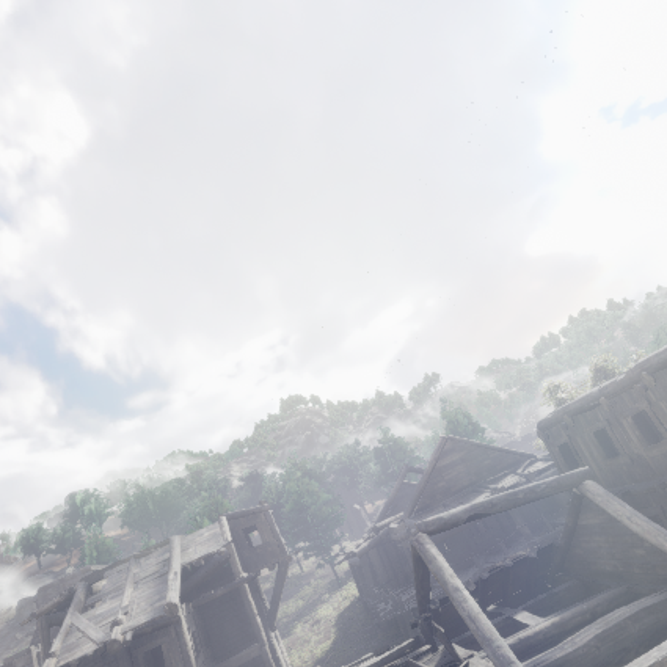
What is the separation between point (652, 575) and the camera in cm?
1216

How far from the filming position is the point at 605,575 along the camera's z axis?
555 inches

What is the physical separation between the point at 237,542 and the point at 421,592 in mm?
13728

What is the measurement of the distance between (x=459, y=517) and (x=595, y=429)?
6.11 m

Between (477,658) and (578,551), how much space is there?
509cm

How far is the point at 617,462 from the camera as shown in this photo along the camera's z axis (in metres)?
16.1

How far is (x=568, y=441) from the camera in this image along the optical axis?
717 inches

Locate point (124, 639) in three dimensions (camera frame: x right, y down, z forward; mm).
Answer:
(-7795, 11383, 19112)

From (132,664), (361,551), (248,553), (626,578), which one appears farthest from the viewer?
(361,551)

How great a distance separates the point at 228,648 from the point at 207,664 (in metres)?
2.11

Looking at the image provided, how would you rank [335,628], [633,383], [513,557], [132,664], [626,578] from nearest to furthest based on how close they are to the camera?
[626,578] → [633,383] → [513,557] → [132,664] → [335,628]

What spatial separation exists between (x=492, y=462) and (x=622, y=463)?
519 inches

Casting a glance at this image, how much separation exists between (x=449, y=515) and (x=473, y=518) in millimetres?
672

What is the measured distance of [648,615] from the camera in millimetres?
10880

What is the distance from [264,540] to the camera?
85.6 feet

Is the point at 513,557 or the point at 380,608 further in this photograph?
the point at 380,608

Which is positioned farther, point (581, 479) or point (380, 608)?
point (380, 608)

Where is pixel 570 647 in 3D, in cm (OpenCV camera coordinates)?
(488, 647, 1071)

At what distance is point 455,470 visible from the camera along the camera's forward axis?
28273mm

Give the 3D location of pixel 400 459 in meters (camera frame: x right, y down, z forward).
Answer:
(7.20, 13.47, 54.71)

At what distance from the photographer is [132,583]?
2294 cm

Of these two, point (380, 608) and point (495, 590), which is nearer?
point (495, 590)

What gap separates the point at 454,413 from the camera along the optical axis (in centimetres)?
4721
